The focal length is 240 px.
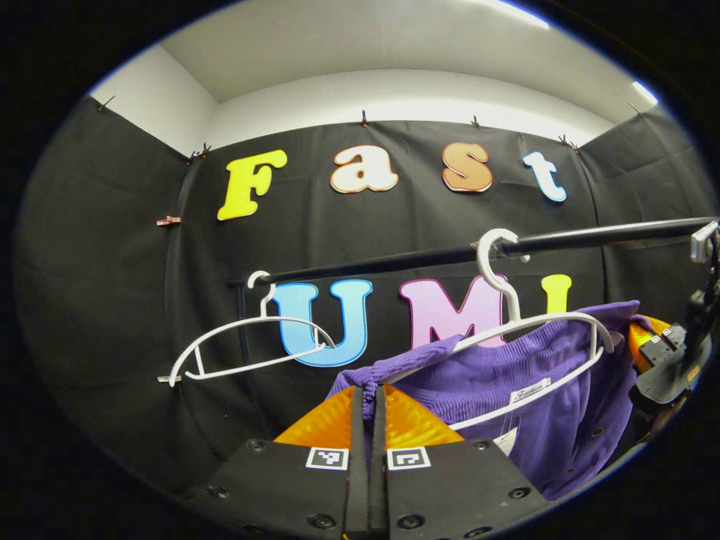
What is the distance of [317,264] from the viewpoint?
0.76 metres

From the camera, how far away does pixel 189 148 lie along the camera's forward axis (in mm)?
943

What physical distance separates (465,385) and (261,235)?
0.80 meters

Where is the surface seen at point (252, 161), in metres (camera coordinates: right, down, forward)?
(-0.451, -0.512, 0.833)

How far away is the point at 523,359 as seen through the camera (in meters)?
0.17

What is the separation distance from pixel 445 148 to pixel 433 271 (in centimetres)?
57.4

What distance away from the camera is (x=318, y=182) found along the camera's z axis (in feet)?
2.63

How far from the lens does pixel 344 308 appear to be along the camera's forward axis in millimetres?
725

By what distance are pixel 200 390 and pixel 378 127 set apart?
1.44 m

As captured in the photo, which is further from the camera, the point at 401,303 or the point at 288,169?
the point at 288,169

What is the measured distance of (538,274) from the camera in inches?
26.54

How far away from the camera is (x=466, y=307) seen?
26.62 inches

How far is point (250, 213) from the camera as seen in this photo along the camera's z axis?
0.80m

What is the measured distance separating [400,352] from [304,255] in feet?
1.53

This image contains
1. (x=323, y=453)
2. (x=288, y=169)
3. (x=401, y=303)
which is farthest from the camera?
(x=288, y=169)

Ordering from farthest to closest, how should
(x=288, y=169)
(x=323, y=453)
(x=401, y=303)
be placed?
(x=288, y=169)
(x=401, y=303)
(x=323, y=453)

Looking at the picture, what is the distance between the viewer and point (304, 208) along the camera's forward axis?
2.590 ft

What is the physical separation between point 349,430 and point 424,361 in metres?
0.09

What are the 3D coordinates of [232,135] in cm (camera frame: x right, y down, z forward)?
(-70.6, -84.2, 98.6)

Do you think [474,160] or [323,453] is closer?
[323,453]

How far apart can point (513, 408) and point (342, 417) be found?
0.551 feet

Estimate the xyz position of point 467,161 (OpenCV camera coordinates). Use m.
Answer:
(0.412, -0.481, 0.775)

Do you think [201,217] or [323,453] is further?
[201,217]
